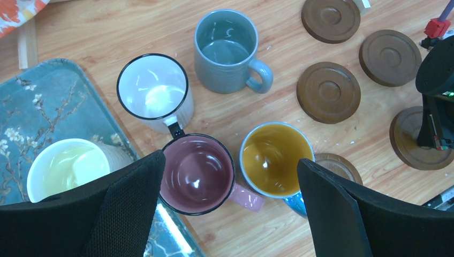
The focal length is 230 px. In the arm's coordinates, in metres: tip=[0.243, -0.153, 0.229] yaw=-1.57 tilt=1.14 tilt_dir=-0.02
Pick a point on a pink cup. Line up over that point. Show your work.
Pink cup: at (197, 172)
Where the gripper would land: (226, 174)
Gap right in the image ~ -0.043 m
Gap up in the image ~ 0.009 m
Image right, in the arm's axes = (cos(yaw), sin(yaw)) = (cos(-1.57), sin(-1.57)) = (0.001, -1.000)
Image up, in the arm's axes = (-sin(yaw), cos(yaw)) = (1.000, 0.001)
Move = gap right * image right + gap up * image up = -0.043 * (0.001, -1.000) + 0.009 * (1.000, 0.001) = (0.009, 0.043) m
Goal = tip + move = (0.243, -0.153) + (0.009, 0.043) = (0.252, -0.110) m
Length of the move = sqrt(0.009**2 + 0.043**2) = 0.044 m
Lined up to begin with (within 0.02 m)? 0.044 >= 0.02, so no
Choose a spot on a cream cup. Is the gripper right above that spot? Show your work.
Cream cup: at (67, 167)
Where the gripper would land: (226, 174)
Gap right in the image ~ -0.212 m
Gap up in the image ~ 0.007 m
Image right, in the arm's axes = (cos(yaw), sin(yaw)) = (cos(-1.57), sin(-1.57)) = (0.001, -1.000)
Image up, in the arm's axes = (-sin(yaw), cos(yaw)) = (1.000, 0.001)
Move = gap right * image right + gap up * image up = -0.212 * (0.001, -1.000) + 0.007 * (1.000, 0.001) = (0.007, 0.212) m
Goal = tip + move = (0.243, -0.153) + (0.007, 0.212) = (0.250, 0.059) m
Length of the move = sqrt(0.007**2 + 0.212**2) = 0.212 m
Lined up (within 0.02 m)? 0.212 >= 0.02, so no
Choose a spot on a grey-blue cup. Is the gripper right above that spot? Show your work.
Grey-blue cup: at (227, 51)
Where the gripper would land: (226, 174)
Gap right in the image ~ -0.002 m
Gap up in the image ~ 0.217 m
Image right, in the arm's axes = (cos(yaw), sin(yaw)) = (cos(-1.57), sin(-1.57)) = (0.001, -1.000)
Image up, in the arm's axes = (-sin(yaw), cos(yaw)) = (1.000, 0.001)
Move = gap right * image right + gap up * image up = -0.002 * (0.001, -1.000) + 0.217 * (1.000, 0.001) = (0.217, 0.002) m
Goal = tip + move = (0.243, -0.153) + (0.217, 0.002) = (0.460, -0.151) m
Length of the move = sqrt(0.217**2 + 0.002**2) = 0.217 m
Lined up (within 0.02 m)? 0.217 >= 0.02, so no
